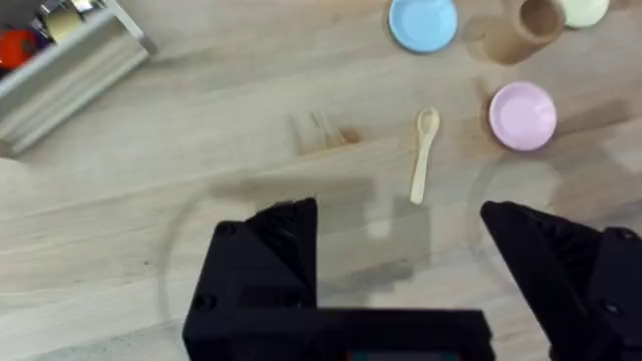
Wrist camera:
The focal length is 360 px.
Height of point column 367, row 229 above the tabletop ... 0.00 m
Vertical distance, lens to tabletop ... 0.39 m
